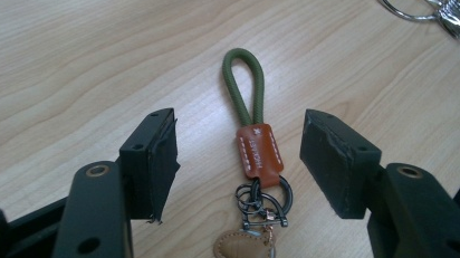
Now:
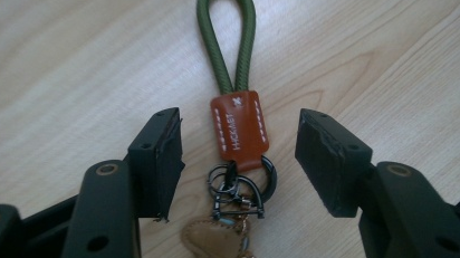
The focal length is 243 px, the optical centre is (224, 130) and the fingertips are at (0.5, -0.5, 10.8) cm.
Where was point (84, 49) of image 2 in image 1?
[135, 94]
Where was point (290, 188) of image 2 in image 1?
[304, 205]
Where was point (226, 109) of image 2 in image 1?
[249, 136]
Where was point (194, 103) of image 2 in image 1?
[221, 135]
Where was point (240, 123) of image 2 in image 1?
[261, 147]
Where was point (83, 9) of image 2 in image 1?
[137, 67]
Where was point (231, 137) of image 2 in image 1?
[254, 158]
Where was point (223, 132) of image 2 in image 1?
[248, 155]
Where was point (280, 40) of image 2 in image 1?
[282, 93]
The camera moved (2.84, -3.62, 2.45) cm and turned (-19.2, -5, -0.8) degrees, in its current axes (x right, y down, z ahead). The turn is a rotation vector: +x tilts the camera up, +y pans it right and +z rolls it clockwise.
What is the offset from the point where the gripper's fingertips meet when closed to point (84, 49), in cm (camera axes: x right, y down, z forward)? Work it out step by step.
In image 1: (135, 94)
Lens distortion: small
Corrected for the turn = (135, 94) rotated by (19.2, 5, 0.8) degrees = (151, 4)
Disparity in x = 151 - 84 = 67 px
Pixels from centre = 151 - 224 = -73 px
Depth = (focal length * move right - pixels from centre * move ahead) / disparity = (243 * 2.84 - (-73) * 2.45) / 67 = (690.12 - (-178.85)) / 67 = 868.97 / 67 = 13.0 cm
Right of the camera = (x - centre x) * depth / focal length = (84 - 224) * 13.0 / 243 = -7.5 cm
Down from the camera = (y - centre y) * depth / focal length = (49 - 130) * 13.0 / 243 = -4.3 cm
Offset = (right, down, depth) - fingertips = (-7.5, -4.3, 13.0) - (0.5, -0.5, 10.8) = (-8.0, -3.8, 2.2) cm
Between the fingers? no
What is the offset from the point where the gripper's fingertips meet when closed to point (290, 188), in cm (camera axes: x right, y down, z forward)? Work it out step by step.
In image 1: (304, 205)
Lens distortion: small
Corrected for the turn = (304, 205) rotated by (19.2, 5, 0.8) degrees = (324, 124)
Disparity in y = 124 - 188 = -64 px
Pixels from centre = 124 - 130 = -6 px
Depth = (focal length * move down - pixels from centre * move ahead) / disparity = (243 * (-3.62) - (-6) * 2.45) / (-64) = (-879.66 - (-14.7)) / (-64) = -864.96 / (-64) = 13.5 cm
Right of the camera = (x - centre x) * depth / focal length = (290 - 224) * 13.5 / 243 = 3.7 cm
Down from the camera = (y - centre y) * depth / focal length = (188 - 130) * 13.5 / 243 = 3.2 cm
Offset = (right, down, depth) - fingertips = (3.7, 3.2, 13.5) - (0.5, -0.5, 10.8) = (3.2, 3.7, 2.7) cm
Between the fingers? no
